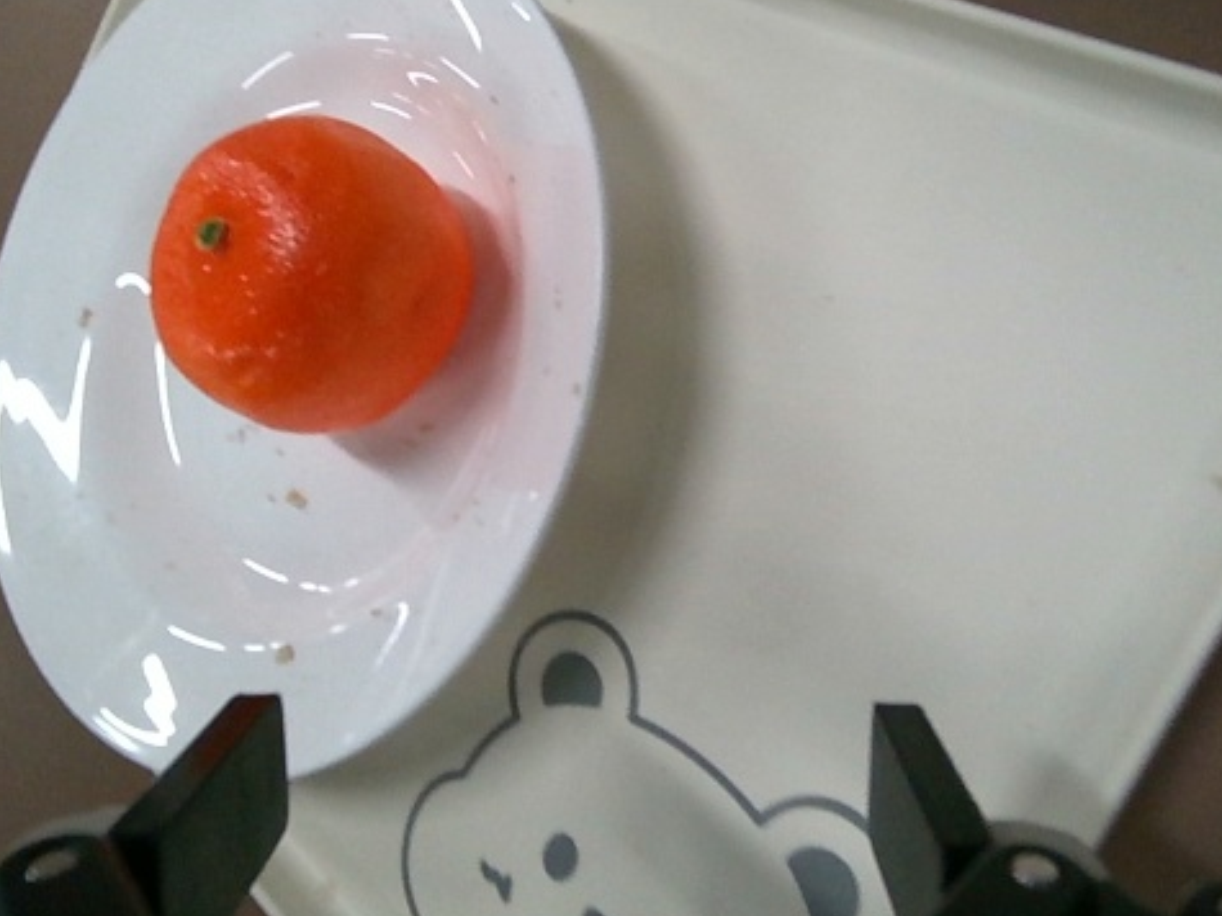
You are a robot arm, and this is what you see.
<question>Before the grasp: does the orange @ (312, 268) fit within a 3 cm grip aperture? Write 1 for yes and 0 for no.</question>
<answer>0</answer>
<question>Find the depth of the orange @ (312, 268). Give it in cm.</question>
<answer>That's 21.5 cm.</answer>
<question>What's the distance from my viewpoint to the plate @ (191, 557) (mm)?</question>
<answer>Depth: 284 mm.</answer>
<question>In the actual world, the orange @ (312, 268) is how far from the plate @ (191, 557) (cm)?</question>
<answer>Best guess: 11.9 cm.</answer>
